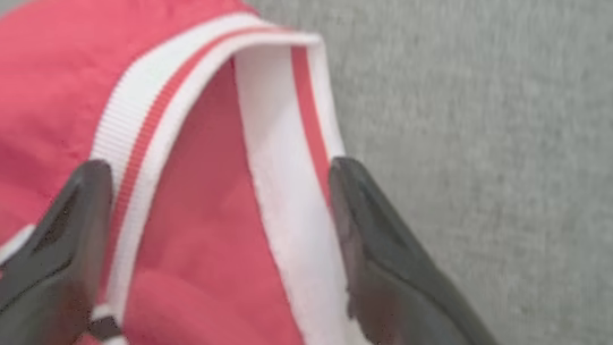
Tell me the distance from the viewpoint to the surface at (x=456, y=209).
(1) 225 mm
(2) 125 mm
2
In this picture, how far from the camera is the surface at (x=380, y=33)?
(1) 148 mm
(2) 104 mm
1
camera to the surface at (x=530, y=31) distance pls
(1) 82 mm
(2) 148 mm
2
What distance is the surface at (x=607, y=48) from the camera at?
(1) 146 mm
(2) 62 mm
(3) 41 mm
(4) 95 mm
1
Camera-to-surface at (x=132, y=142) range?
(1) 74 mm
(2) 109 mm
2
